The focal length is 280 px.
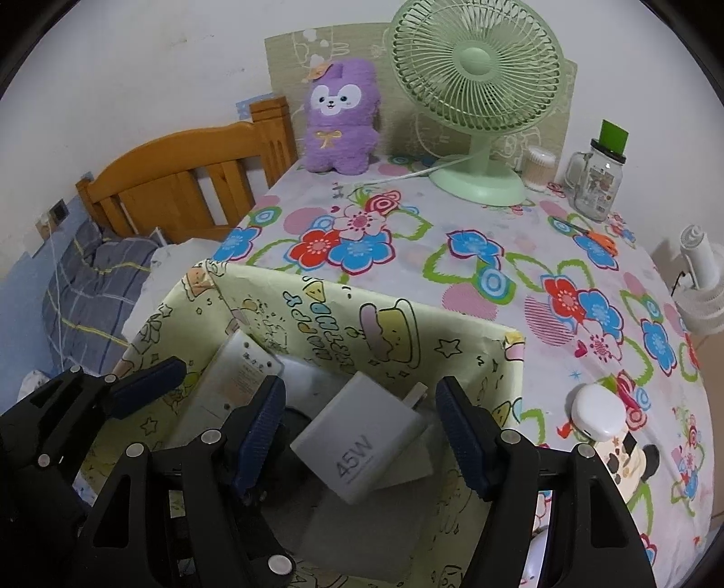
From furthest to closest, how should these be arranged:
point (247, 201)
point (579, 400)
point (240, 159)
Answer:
point (247, 201) → point (240, 159) → point (579, 400)

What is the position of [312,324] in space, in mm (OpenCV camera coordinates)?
(-26, 8, 155)

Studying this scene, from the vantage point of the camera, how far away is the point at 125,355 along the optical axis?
0.114 meters

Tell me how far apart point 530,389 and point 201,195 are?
812mm

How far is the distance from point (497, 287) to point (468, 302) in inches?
1.60

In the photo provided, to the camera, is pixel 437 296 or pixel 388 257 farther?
pixel 388 257

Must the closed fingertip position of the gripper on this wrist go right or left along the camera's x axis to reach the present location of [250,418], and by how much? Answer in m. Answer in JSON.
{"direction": "left", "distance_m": 0.038}

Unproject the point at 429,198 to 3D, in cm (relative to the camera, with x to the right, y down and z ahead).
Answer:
(10.2, -16.4, 37.7)

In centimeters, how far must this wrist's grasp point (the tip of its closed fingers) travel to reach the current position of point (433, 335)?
4.2

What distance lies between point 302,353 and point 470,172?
1.280 feet

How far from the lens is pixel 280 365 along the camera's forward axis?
0.654ft

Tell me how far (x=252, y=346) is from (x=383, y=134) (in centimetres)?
48.2

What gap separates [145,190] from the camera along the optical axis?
0.588 m

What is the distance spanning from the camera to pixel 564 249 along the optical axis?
0.296 m

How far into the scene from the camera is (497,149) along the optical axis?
0.436 m

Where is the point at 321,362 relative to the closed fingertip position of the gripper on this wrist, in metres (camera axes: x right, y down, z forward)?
(-0.026, -0.002, 0.053)

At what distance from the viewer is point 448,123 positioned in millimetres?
287

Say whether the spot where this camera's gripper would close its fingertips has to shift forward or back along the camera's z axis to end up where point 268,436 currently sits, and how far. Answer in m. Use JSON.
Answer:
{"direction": "back", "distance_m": 0.038}

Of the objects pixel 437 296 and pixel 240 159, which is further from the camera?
pixel 240 159

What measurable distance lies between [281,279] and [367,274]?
0.148 meters

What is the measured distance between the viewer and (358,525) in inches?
5.38

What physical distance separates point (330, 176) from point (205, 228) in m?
0.468

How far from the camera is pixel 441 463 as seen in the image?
14.6 centimetres

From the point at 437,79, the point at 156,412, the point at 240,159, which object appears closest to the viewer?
the point at 156,412

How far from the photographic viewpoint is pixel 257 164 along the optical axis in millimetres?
547

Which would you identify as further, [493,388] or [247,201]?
[247,201]

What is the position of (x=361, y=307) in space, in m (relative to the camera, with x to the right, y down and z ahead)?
(0.001, -0.001, 0.135)
